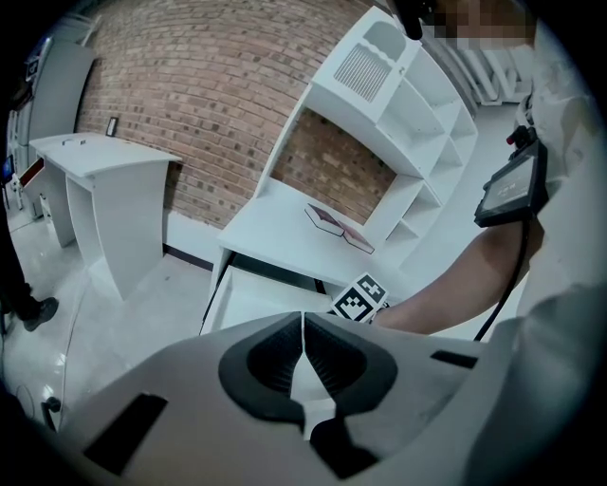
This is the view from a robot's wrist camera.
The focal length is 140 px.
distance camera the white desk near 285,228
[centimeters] Close to 46.7 centimeters.
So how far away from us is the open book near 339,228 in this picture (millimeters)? The camera is 690 millimeters from the open book near 339,228.
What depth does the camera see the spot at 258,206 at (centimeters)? Estimated at 50.9 centimeters.
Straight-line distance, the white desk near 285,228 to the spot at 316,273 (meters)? Around 0.196 meters.
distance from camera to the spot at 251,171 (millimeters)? Estimated at 780 millimeters.
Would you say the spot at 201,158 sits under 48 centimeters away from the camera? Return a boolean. false
